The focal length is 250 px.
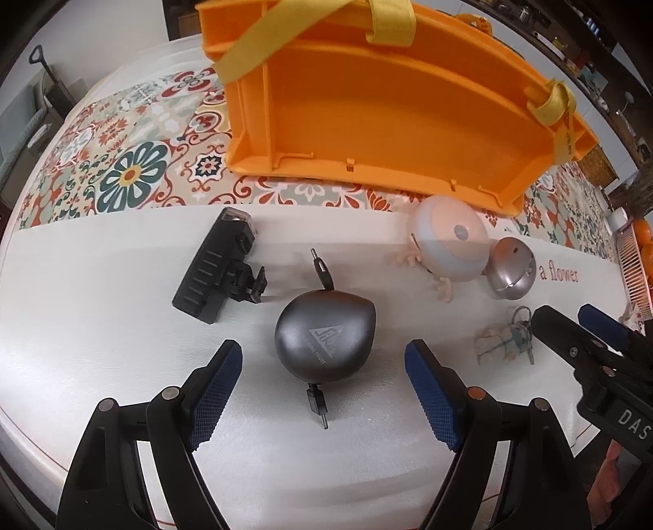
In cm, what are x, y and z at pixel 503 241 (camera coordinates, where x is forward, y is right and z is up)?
(17.6, 15.6, 3.1)

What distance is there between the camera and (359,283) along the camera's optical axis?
0.170 meters

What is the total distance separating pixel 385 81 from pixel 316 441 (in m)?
0.221

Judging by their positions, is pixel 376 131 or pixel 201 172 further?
pixel 201 172

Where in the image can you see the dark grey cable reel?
(325,336)

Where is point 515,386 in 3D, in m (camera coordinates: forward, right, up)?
(0.157, 0.169, -0.096)

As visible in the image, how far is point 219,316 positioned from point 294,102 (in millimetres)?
146

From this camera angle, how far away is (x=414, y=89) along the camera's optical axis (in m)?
0.111

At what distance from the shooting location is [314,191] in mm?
191

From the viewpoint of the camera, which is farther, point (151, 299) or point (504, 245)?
point (504, 245)

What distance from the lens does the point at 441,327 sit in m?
0.167

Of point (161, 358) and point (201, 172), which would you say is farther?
point (201, 172)

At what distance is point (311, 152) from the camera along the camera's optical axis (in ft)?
0.573

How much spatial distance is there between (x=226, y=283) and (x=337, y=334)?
0.069 m

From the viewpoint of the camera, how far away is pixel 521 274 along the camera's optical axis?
0.525ft

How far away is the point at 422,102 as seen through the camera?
0.119 meters

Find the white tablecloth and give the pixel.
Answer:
[102,326]

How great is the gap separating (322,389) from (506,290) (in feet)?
0.532

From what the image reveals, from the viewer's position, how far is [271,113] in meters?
0.128
